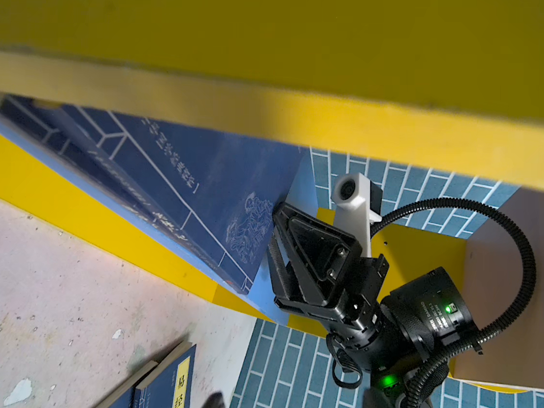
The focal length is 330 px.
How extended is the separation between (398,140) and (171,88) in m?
0.035

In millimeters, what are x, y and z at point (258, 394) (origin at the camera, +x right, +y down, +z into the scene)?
(-31, 466, 844)

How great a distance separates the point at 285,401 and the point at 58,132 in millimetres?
884

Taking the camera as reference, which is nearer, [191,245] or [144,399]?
[191,245]

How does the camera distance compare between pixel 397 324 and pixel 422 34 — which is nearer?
pixel 422 34

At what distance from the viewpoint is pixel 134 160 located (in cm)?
11.1

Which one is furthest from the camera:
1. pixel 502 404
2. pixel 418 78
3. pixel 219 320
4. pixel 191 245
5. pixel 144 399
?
pixel 502 404

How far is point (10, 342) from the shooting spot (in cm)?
25.5

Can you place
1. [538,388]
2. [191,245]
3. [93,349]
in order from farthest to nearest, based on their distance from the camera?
[93,349]
[538,388]
[191,245]

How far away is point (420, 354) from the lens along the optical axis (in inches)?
10.38

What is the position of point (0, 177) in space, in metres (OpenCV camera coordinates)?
(-0.172, -0.015, 0.222)

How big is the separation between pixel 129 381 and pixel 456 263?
480 millimetres

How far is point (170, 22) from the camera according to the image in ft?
0.174

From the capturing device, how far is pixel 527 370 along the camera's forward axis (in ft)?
0.871

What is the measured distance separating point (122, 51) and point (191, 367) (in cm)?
52.7

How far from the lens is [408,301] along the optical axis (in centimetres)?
26.7

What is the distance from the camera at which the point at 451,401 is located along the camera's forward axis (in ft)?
2.467

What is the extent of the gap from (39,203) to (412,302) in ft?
0.974

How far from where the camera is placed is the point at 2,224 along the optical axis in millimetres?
237

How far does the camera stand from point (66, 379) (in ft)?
1.016

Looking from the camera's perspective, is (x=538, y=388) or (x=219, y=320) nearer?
(x=538, y=388)

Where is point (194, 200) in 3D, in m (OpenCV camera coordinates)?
(-0.034, -0.001, 0.147)

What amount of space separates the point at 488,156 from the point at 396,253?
1.677 feet
